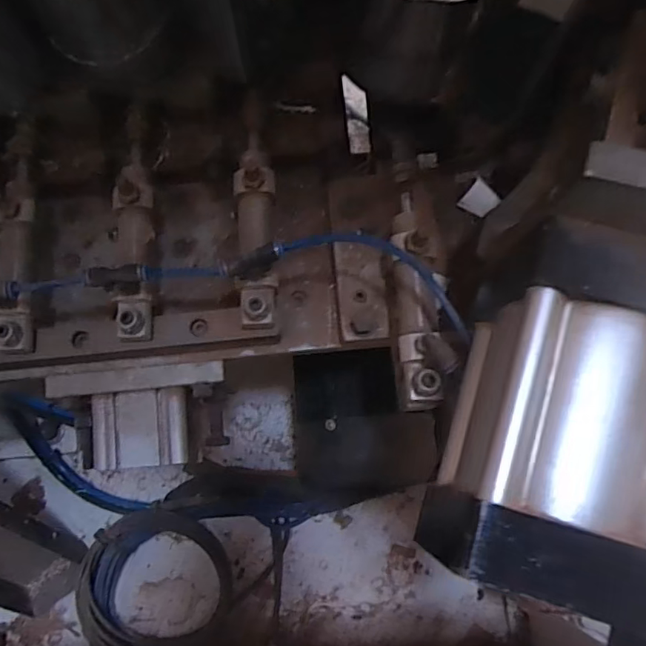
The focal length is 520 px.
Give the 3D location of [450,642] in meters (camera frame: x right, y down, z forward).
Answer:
(0.128, 0.327, 0.519)

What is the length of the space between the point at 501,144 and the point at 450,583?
1.389 feet

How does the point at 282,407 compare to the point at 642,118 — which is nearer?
the point at 642,118

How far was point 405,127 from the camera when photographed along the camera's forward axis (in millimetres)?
331

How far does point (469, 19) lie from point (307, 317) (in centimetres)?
17.5

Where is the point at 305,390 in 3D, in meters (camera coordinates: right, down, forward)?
(-0.018, 0.064, 0.475)

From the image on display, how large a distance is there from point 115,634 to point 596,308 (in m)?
0.53

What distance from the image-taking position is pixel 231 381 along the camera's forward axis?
58.1 cm

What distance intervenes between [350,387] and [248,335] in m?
0.14

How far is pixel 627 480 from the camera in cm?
20.0

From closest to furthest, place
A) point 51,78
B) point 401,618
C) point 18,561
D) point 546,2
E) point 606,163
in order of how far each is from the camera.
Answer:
point 606,163, point 546,2, point 51,78, point 18,561, point 401,618

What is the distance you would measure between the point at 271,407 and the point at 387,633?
0.26 meters

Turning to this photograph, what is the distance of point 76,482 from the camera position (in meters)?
0.53

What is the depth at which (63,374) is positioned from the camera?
13.02 inches

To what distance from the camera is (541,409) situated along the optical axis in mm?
202

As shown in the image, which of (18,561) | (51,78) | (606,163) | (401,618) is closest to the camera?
(606,163)

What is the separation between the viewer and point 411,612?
52.5cm

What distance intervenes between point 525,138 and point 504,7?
3.32 inches

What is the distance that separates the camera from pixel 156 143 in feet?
1.13

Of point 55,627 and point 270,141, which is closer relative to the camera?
point 270,141

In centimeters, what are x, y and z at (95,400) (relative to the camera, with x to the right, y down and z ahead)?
(-15.3, 5.2, 33.0)

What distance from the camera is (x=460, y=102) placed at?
0.995 ft

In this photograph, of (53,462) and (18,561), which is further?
(53,462)
